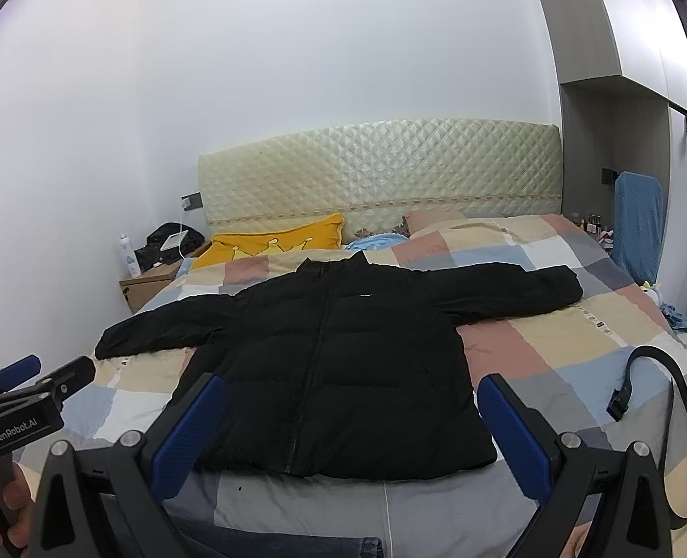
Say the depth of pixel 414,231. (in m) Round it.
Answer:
Its depth is about 1.12 meters.
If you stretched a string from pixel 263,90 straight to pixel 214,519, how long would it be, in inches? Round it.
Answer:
It's about 60 inches.
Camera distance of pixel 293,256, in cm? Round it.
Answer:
Roughly 102 centimeters from the viewpoint.
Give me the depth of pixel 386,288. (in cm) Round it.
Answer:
The depth is 71 centimeters.
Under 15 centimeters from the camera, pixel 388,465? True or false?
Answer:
False.
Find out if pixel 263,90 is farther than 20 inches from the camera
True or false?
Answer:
True.
